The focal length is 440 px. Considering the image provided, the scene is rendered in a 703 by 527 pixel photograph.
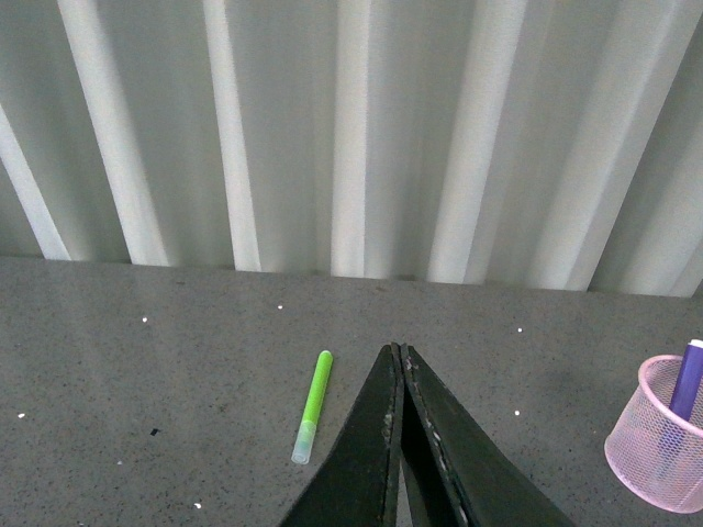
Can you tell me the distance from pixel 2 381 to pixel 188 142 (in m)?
0.355

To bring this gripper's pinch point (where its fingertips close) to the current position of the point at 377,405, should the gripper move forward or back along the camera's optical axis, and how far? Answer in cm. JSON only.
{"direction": "back", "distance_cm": 2.5}

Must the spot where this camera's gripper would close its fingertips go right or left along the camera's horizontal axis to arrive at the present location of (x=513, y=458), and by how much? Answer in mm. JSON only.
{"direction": "right", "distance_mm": 141}

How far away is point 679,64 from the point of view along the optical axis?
0.485 m

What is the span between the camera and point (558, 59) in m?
0.506

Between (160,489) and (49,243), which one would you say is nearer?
(160,489)

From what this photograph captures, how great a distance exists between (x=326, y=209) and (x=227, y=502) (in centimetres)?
39.9

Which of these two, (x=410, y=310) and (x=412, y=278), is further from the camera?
(x=412, y=278)

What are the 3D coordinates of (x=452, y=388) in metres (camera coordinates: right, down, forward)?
(0.109, 0.128, 0.475)

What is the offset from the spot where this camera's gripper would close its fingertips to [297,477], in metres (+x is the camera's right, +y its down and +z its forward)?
(-0.056, 0.157, 0.274)

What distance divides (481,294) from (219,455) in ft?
1.357

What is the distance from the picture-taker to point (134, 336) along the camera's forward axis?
20.58 inches

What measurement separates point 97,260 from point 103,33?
0.351 meters

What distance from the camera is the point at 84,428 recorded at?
407 mm

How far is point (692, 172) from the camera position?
1.847ft

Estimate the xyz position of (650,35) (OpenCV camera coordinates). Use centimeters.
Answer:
(31.5, -24.7, 45.8)

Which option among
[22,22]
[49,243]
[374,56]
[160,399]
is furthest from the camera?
[49,243]

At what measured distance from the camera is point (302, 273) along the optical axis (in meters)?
0.660

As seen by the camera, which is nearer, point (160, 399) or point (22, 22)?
point (160, 399)

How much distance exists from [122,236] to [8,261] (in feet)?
0.548

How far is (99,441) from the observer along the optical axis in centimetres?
39.6

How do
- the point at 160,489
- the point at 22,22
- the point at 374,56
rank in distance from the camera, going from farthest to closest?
the point at 22,22 → the point at 374,56 → the point at 160,489

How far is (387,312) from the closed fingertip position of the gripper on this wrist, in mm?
489

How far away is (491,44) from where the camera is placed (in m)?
0.468

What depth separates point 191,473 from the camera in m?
0.373

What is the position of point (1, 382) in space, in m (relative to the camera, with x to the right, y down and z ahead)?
(-0.364, 0.117, 0.452)

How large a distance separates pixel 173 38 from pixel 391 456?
59.4 cm
